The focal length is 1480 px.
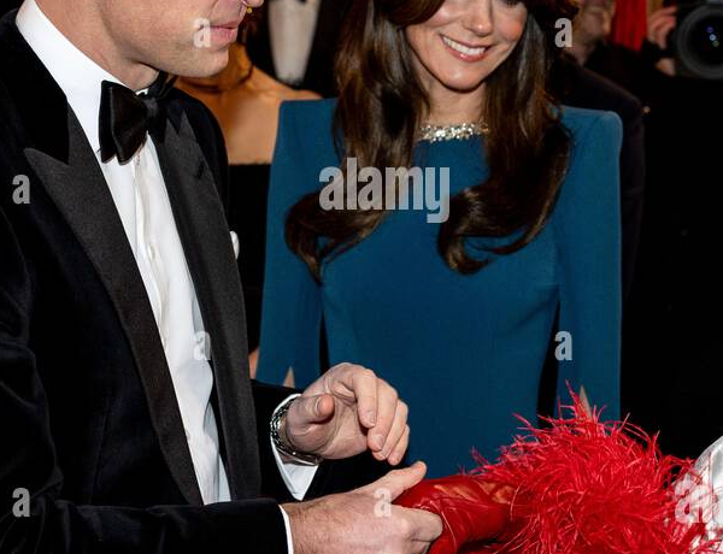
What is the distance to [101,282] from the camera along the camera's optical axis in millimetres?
1448

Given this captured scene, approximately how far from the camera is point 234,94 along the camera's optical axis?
3360mm

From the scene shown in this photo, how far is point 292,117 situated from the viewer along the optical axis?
2470mm

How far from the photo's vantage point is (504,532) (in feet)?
5.05

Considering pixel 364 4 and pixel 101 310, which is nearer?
pixel 101 310

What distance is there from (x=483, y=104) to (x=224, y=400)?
0.94m

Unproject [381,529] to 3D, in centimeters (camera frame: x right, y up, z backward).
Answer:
(2, -25, -146)

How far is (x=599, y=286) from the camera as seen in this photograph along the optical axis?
2302 mm

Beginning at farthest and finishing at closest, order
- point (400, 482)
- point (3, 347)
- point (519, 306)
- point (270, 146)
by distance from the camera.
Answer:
point (270, 146) > point (519, 306) > point (400, 482) > point (3, 347)

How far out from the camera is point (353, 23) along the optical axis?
247 cm

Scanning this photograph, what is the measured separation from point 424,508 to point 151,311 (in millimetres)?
340

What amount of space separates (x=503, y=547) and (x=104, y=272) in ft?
1.63

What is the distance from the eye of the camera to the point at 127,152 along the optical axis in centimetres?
155

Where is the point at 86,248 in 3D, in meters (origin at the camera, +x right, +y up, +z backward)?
(-0.27, 0.03, -1.45)

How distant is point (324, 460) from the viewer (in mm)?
1854

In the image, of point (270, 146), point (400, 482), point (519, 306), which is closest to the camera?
point (400, 482)

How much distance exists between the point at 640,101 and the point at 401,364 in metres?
1.62

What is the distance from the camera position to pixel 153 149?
1709mm

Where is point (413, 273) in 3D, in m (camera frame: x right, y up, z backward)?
(0.08, 0.00, -2.30)

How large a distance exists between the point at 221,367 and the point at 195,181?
0.77 ft

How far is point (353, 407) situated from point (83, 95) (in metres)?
0.50

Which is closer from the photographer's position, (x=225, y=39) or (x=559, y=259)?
(x=225, y=39)

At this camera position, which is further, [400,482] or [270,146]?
[270,146]
